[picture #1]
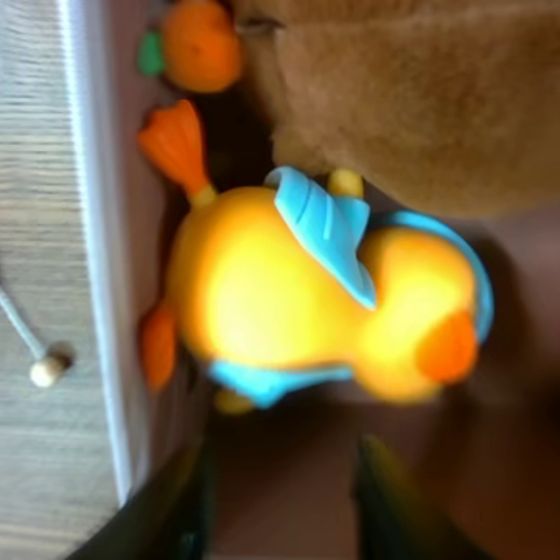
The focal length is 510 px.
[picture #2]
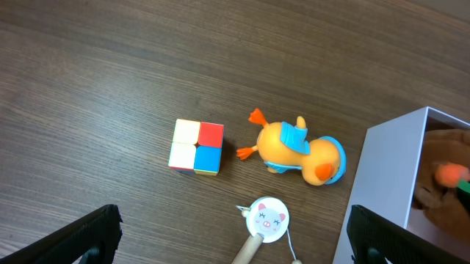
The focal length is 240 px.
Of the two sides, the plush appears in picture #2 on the right.
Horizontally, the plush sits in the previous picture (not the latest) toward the right.
